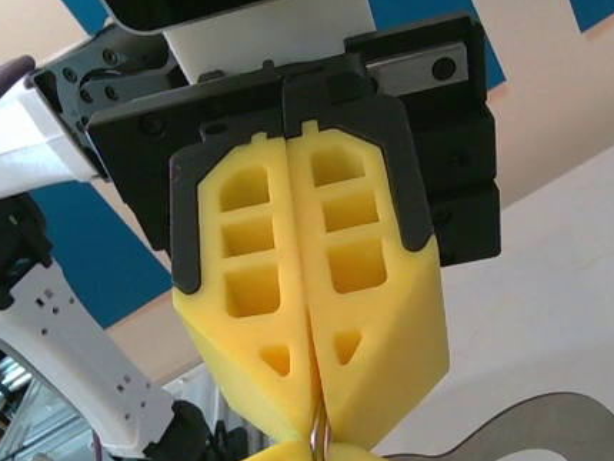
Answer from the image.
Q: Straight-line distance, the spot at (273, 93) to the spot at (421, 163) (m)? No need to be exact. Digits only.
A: 0.04
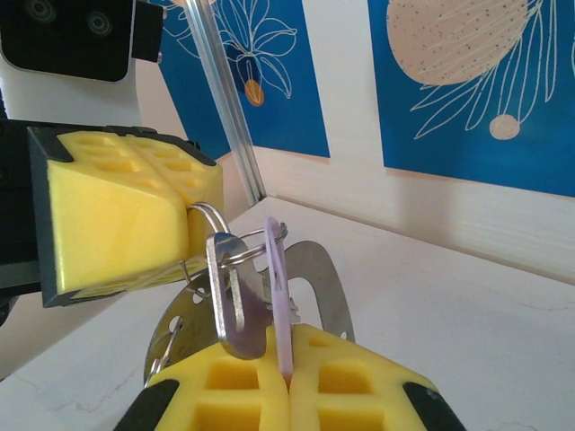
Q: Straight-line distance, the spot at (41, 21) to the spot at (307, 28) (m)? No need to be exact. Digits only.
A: 0.54
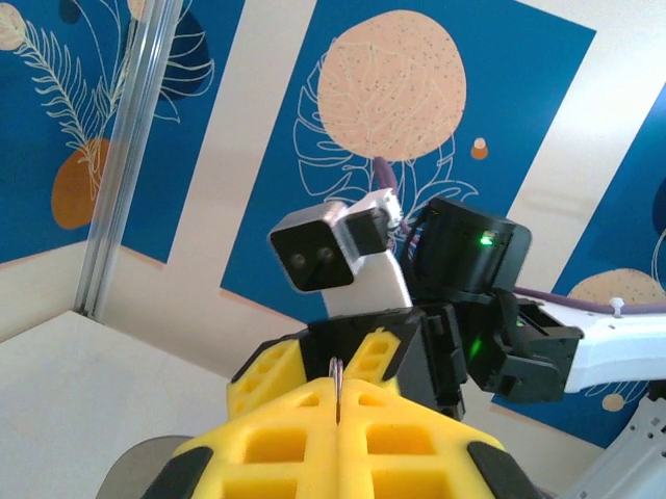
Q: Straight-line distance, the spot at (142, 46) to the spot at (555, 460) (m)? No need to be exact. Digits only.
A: 1.02
